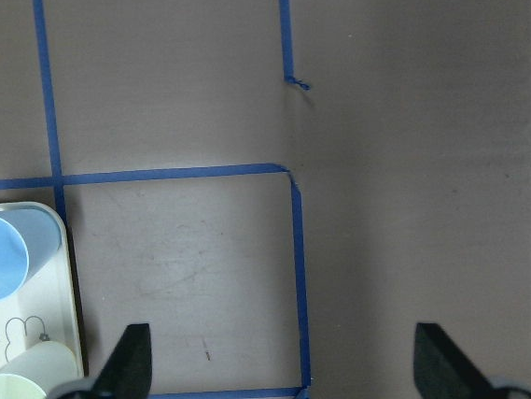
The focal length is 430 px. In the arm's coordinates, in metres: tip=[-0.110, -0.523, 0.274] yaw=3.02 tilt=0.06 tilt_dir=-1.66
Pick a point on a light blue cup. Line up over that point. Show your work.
Light blue cup: pixel (1, 249)
Going straight down, the gripper lands at: (268, 219)
Offset right in the picture ≈ -0.264 m
Offset up in the picture ≈ -0.021 m
Picture right, in the arm's axes = (cos(yaw), sin(yaw)) = (cos(3.02), sin(3.02)) = (-0.993, 0.121)
Picture up, in the arm's axes = (-sin(yaw), cos(yaw)) = (-0.121, -0.993)
Move = offset right × picture right + offset up × picture up = -0.264 × (-0.993, 0.121) + (-0.021) × (-0.121, -0.993) = (0.265, -0.011) m
Goal = tip + move = (-0.110, -0.523) + (0.265, -0.011) = (0.155, -0.534) m
Distance to move = √(0.265² + (-0.011)²) = 0.265 m
Lined up to begin with (within 0.02 m)? 0.265 ≥ 0.02, so no
